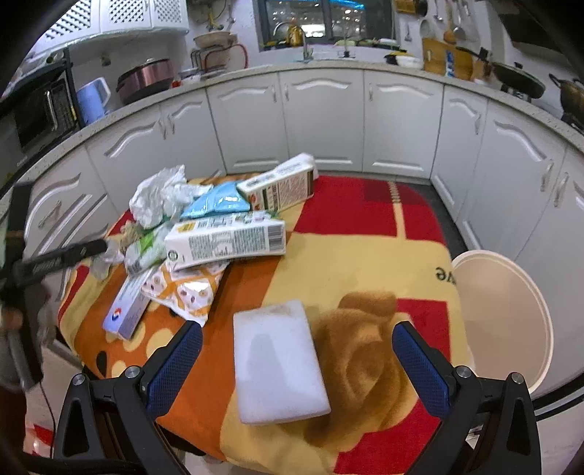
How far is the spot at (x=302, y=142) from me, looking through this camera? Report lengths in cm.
122.6cm
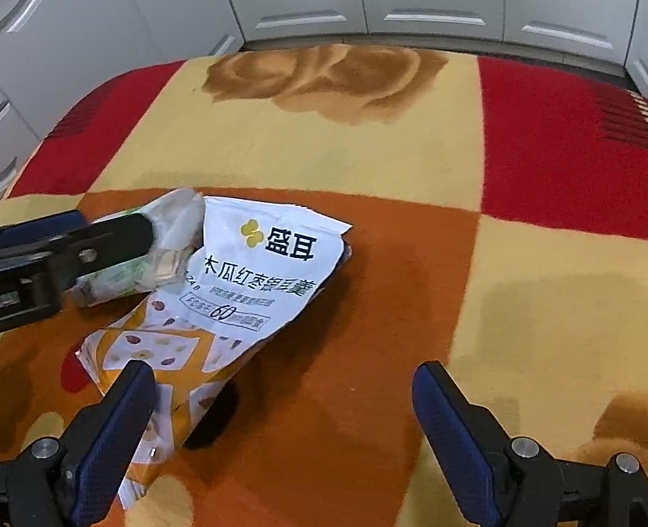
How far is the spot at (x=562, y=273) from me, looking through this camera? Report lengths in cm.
15.3cm
